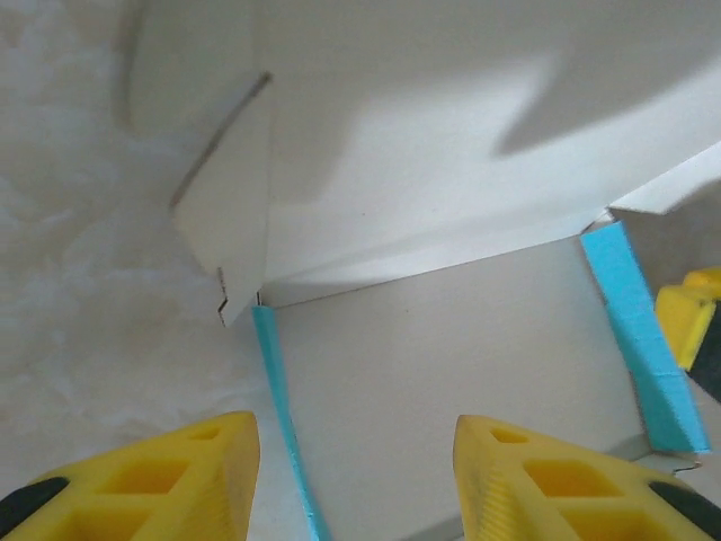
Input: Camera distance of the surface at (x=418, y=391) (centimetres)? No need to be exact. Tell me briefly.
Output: The surface at (x=418, y=391) lies at roughly 22 centimetres from the camera.
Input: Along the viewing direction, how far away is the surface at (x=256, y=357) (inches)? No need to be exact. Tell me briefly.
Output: The estimated depth of the surface at (x=256, y=357) from the camera is 8 inches.
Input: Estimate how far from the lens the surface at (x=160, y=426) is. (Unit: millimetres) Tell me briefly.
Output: Relative to the camera, the surface at (x=160, y=426) sits at a depth of 194 millimetres.
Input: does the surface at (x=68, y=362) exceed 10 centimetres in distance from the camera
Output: yes
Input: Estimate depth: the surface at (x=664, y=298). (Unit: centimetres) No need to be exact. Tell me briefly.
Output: The surface at (x=664, y=298) has a depth from the camera of 20 centimetres.
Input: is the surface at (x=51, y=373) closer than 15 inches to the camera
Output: yes
